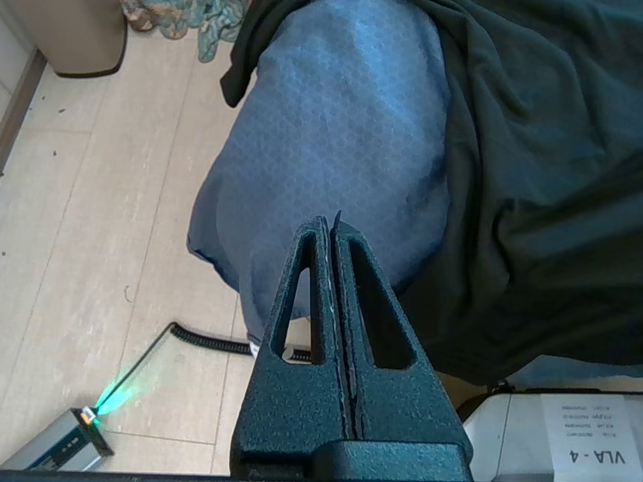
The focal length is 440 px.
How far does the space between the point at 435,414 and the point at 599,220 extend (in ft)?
0.754

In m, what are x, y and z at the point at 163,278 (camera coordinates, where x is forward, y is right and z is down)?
(0.931, -0.350, 0.083)

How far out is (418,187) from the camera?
0.285 meters

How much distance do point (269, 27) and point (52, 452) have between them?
814mm

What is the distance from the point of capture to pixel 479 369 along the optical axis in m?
0.365

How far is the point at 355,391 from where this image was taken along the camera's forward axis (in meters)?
0.078

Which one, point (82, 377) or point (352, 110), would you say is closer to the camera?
point (352, 110)

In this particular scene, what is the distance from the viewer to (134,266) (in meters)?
0.948

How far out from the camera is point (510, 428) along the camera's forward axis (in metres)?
0.526

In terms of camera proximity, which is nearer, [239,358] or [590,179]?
[590,179]

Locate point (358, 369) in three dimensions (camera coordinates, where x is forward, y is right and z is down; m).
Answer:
(0.082, 0.007, 0.024)

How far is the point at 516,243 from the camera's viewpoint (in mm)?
257

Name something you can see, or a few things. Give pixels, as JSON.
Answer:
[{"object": "coiled cable", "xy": [207, 341]}]

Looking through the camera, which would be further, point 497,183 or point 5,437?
point 5,437

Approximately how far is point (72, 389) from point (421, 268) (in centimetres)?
84.8

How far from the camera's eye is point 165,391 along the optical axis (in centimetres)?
83.2

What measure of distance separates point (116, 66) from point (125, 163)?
33.2 centimetres

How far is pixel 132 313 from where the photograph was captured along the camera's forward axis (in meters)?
0.903
